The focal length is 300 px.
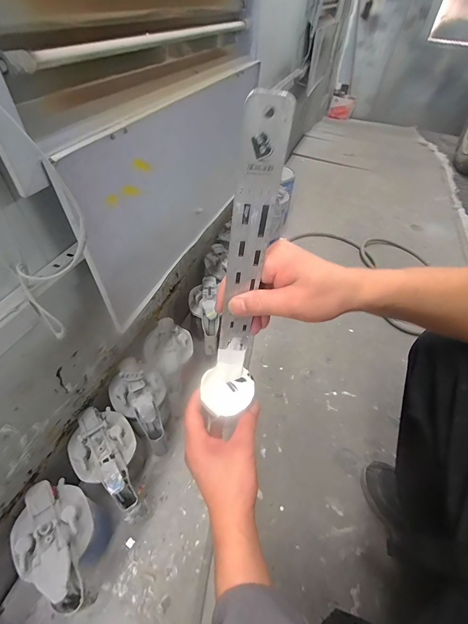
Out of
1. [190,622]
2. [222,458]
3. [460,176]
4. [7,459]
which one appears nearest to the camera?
[222,458]

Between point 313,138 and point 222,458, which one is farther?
point 313,138

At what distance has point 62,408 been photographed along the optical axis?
0.51 meters

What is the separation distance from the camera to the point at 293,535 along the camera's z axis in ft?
1.92

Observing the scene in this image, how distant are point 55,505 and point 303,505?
1.531ft

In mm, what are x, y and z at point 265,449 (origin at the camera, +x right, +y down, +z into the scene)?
(74, 320, 690)

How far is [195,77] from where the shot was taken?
1.694ft

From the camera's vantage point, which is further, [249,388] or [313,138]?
[313,138]

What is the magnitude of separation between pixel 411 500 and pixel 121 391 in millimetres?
561

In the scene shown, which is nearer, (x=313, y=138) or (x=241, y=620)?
(x=241, y=620)

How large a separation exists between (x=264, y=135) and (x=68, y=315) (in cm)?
41.2

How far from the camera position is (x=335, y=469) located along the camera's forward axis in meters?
0.67

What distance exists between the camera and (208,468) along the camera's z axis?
0.31 m

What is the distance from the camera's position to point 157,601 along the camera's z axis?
51.1 centimetres

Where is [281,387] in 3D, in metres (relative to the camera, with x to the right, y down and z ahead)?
(0.126, 0.201, 0.787)

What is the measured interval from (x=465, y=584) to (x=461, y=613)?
2.7 cm

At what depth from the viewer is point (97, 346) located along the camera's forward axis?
564mm

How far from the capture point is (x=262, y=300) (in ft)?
0.89

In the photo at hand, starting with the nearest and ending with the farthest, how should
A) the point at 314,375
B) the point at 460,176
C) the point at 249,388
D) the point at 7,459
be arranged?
the point at 249,388
the point at 7,459
the point at 314,375
the point at 460,176

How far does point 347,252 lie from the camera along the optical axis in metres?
1.27

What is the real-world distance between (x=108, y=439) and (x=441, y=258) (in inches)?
59.37

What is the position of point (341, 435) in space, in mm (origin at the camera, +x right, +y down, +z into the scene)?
(263, 302, 723)

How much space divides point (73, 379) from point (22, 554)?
0.25 metres
